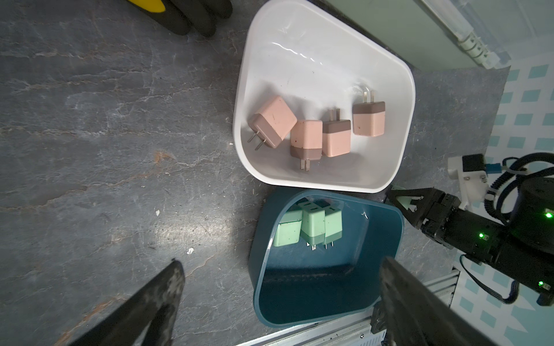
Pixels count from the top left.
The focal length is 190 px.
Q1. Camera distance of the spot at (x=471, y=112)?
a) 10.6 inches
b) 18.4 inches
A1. b

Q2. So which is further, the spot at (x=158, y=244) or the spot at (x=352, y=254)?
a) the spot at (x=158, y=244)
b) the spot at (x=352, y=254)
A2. b

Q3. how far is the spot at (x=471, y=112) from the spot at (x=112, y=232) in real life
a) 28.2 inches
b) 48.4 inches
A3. a

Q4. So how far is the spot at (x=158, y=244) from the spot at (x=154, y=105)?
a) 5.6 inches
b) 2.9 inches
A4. a

